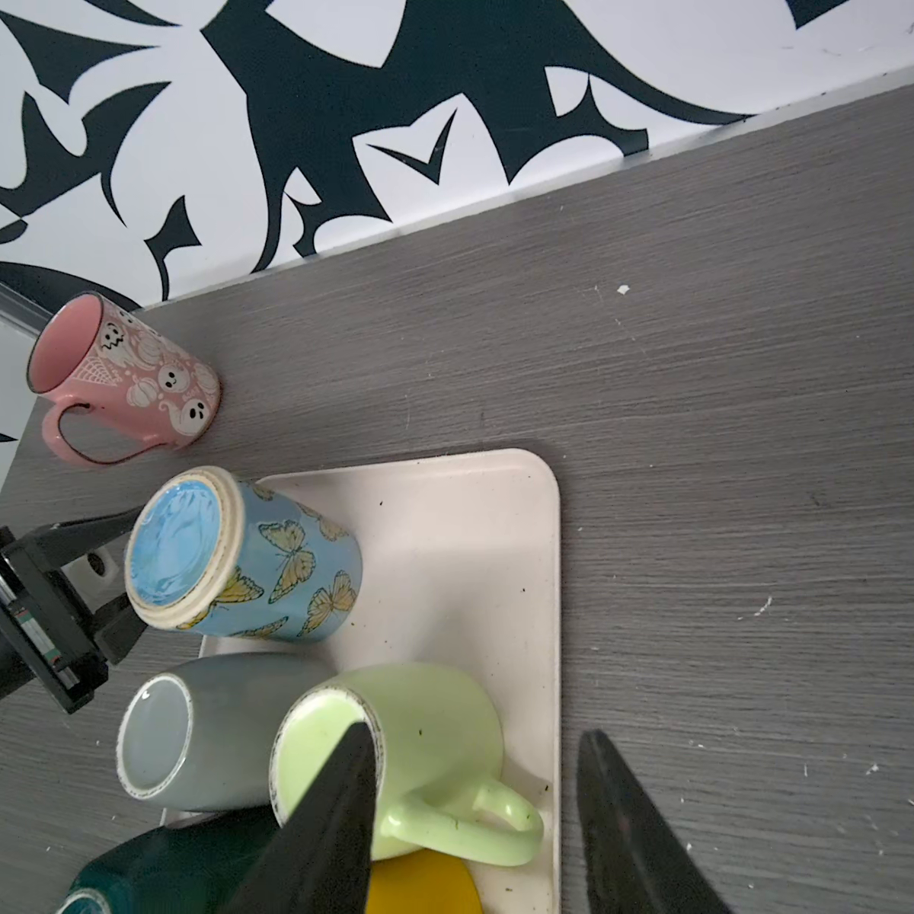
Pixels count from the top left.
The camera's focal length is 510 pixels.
If the camera swivels sideways, in which direction, right or left, does the pink ghost-patterned ceramic mug located at (106, 366) get centred before it is lost?
[A] left
[B] right
Answer: A
A helper must lay a rope straight from the camera to one object. Which requires the longest rope, the pink ghost-patterned ceramic mug located at (106, 366) or the grey ceramic mug located at (202, 718)?
[A] the grey ceramic mug
[B] the pink ghost-patterned ceramic mug
Answer: B
Using a camera frame where z increases straight out from the lens, is the z value of the grey ceramic mug located at (202, 718) larger than that of the pink ghost-patterned ceramic mug located at (106, 366)?
[A] yes
[B] no
Answer: B
If this image were split down the middle into two tiles, which tile would lack the pink ghost-patterned ceramic mug located at (106, 366), left or right?
[A] left
[B] right
Answer: B
Suppose the grey ceramic mug located at (202, 718) gets bumped rightward in the photo. Does that move it toward the centre?
[A] yes
[B] no
Answer: A
